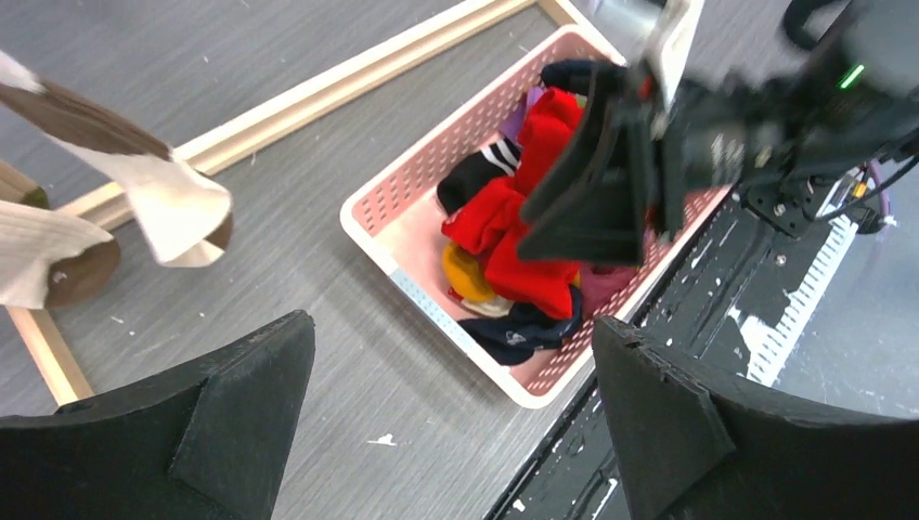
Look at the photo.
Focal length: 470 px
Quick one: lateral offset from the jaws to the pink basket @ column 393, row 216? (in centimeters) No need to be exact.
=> 6 centimeters left
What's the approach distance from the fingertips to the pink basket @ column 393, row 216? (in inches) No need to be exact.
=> 9 inches
